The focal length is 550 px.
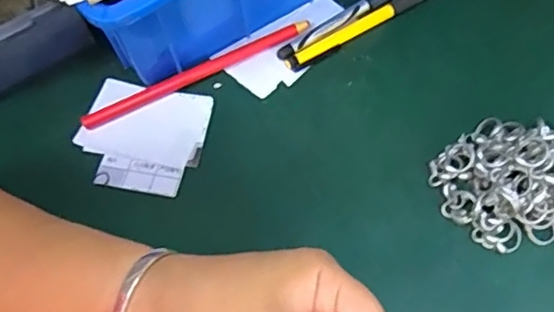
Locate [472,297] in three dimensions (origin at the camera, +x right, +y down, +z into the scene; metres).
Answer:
(0.116, 0.084, 0.318)

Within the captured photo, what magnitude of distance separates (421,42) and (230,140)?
0.514 feet

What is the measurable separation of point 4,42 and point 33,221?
0.504 feet

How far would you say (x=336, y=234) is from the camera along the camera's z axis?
0.343m

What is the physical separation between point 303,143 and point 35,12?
186 millimetres

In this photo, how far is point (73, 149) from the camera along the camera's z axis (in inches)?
14.96

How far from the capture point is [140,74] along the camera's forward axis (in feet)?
1.302

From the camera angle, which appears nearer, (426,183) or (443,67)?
(426,183)

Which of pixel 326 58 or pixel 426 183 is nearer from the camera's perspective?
pixel 426 183

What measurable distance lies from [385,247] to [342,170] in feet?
0.190

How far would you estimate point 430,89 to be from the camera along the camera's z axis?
1.263 feet

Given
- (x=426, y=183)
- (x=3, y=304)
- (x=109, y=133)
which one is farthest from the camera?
(x=109, y=133)

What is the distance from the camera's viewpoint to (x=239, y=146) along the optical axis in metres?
0.374

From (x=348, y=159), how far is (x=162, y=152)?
0.401ft

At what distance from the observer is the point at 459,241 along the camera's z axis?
1.079ft

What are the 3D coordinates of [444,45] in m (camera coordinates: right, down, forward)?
(0.123, -0.081, 0.400)

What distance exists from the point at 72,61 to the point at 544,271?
348mm

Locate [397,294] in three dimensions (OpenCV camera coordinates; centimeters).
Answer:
(7.2, 8.3, 32.5)

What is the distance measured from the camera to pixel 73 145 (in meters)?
0.380

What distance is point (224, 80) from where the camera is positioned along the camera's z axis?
15.72 inches

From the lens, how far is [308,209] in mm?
350

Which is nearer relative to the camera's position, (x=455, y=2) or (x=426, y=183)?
(x=426, y=183)

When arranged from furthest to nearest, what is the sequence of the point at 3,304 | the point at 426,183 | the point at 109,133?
the point at 109,133
the point at 426,183
the point at 3,304
